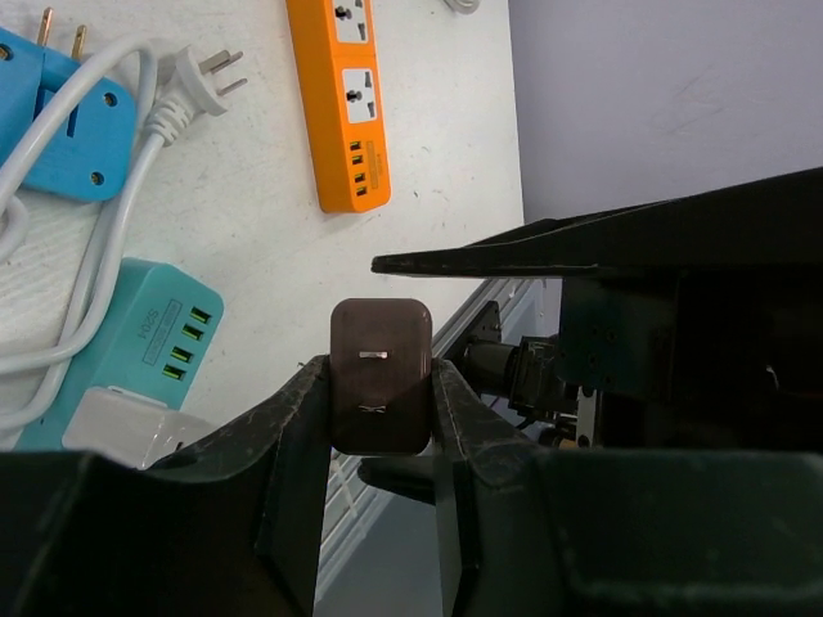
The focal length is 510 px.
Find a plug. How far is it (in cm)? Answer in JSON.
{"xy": [193, 95], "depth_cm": 24.5}
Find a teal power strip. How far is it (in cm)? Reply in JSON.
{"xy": [147, 350], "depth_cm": 23.7}
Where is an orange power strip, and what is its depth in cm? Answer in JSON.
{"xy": [332, 31], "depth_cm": 31.4}
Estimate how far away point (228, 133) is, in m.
0.295
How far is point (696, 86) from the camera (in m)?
0.591
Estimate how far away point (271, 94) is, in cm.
31.8
